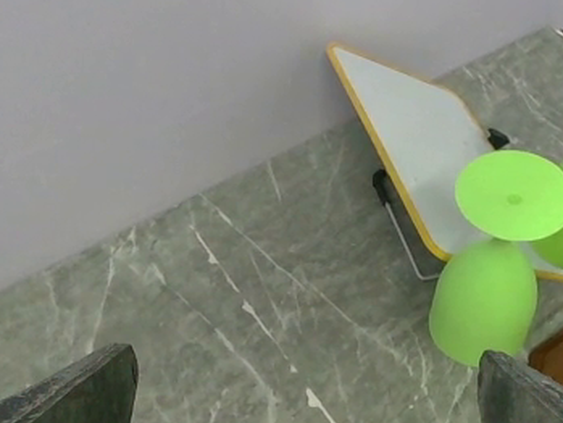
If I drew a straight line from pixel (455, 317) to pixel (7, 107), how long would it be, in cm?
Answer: 40.6 cm
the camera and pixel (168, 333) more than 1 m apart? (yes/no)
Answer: no
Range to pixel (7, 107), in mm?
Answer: 551 mm
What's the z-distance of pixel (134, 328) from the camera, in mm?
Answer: 635 mm
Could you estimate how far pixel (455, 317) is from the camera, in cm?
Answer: 46.5 cm
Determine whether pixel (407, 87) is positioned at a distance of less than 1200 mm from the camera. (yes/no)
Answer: yes
